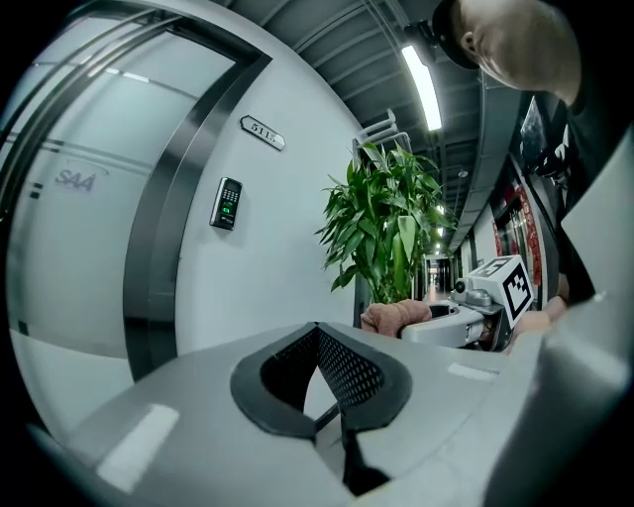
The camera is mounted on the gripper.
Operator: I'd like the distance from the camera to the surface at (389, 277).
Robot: 60.7 cm
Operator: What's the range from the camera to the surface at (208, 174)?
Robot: 44.3 cm
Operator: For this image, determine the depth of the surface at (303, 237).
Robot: 77.9 cm
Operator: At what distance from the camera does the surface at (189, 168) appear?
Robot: 36.3 cm
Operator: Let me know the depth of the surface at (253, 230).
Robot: 57.1 cm
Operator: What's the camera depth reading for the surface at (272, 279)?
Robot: 61.7 cm
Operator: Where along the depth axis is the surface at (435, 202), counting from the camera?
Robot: 52.4 cm
